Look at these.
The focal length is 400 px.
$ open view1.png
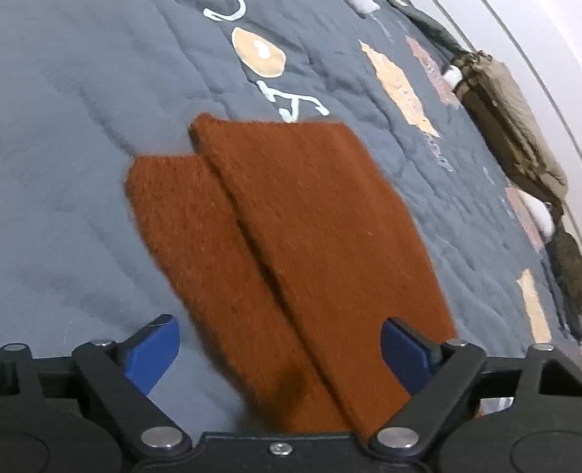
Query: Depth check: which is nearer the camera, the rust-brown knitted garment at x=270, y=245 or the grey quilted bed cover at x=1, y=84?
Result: grey quilted bed cover
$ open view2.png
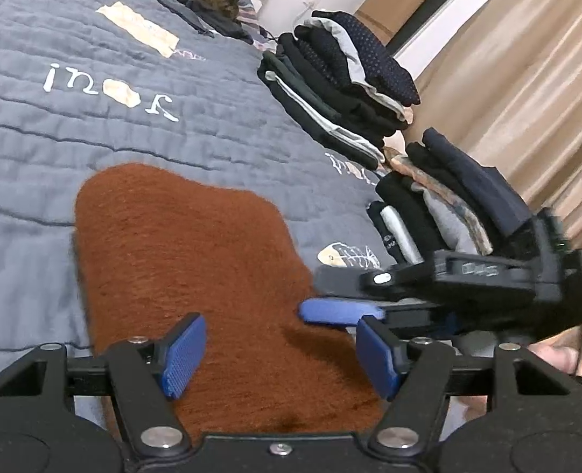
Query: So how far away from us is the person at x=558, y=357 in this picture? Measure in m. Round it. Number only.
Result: 0.21
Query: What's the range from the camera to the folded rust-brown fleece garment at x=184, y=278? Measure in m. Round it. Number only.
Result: 0.21
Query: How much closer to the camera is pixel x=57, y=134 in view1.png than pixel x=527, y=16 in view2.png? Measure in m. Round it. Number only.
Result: 1.20
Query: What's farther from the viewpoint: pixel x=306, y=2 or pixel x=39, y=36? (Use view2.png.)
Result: pixel x=306, y=2
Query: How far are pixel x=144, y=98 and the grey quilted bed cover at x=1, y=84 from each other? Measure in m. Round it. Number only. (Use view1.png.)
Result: 0.08
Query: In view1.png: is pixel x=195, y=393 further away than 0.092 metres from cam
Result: yes
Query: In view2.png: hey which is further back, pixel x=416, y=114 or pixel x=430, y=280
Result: pixel x=416, y=114
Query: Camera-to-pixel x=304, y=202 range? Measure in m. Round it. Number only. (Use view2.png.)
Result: 0.57
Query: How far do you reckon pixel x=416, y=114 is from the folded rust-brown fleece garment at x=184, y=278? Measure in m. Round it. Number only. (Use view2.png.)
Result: 1.76
